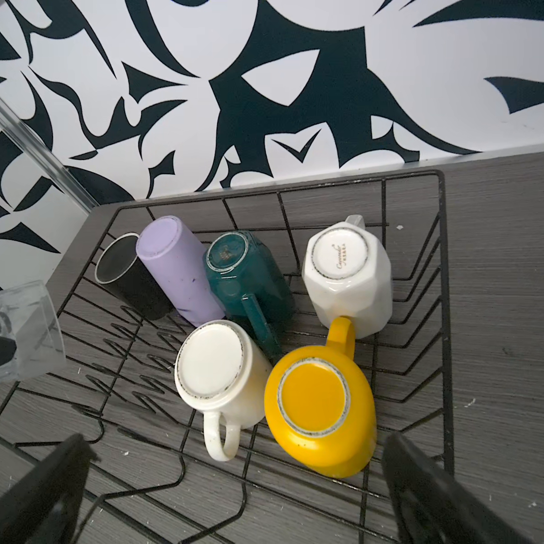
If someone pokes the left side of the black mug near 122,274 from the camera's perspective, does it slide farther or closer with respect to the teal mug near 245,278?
Closer.
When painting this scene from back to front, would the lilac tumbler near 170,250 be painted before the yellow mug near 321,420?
Yes.
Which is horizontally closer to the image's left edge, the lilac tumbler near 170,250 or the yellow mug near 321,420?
The lilac tumbler.
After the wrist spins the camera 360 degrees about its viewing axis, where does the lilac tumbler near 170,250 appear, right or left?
Left.
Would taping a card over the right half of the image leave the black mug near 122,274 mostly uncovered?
Yes.
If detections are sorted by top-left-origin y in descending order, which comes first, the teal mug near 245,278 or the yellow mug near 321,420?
The yellow mug.
